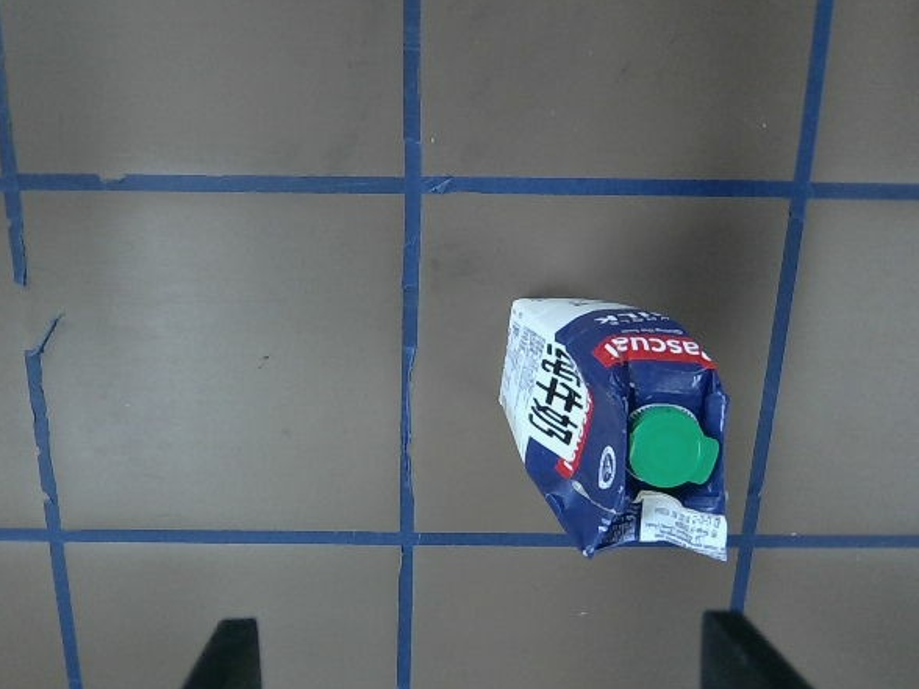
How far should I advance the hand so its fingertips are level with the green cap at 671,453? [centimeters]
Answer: 12.7
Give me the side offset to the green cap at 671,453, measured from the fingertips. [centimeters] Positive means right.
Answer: 8.6
